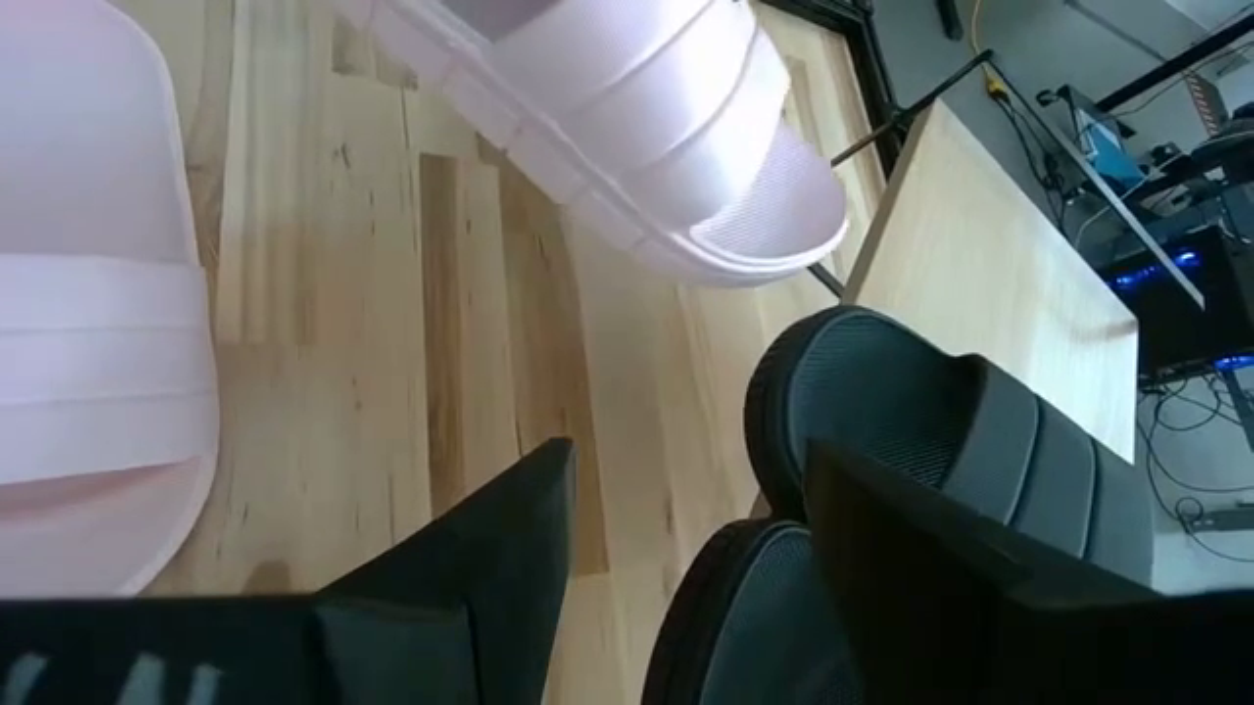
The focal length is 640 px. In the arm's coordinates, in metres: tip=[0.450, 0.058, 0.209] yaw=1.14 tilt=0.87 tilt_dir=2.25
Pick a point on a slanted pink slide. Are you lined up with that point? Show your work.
Slanted pink slide: pixel (106, 349)
Spot straight below the gripper: (439, 557)
Offset right in the image ~ -0.125 m
Offset up in the image ~ 0.055 m
Image right, in the arm's axes = (cos(yaw), sin(yaw)) = (cos(1.14), sin(1.14)) = (0.418, 0.909)
Image up, in the arm's axes = (-sin(yaw), cos(yaw)) = (-0.909, 0.418)
Move = offset right * image right + offset up * image up = -0.125 * (0.418, 0.909) + 0.055 * (-0.909, 0.418) = (-0.102, -0.091) m
New position = tip + move = (0.450, 0.058) + (-0.102, -0.091) = (0.348, -0.033) m
Distance to move = sqrt((-0.102)**2 + (-0.091)**2) = 0.137 m
Lined up (within 0.02 m)? 0.137 >= 0.02, so no
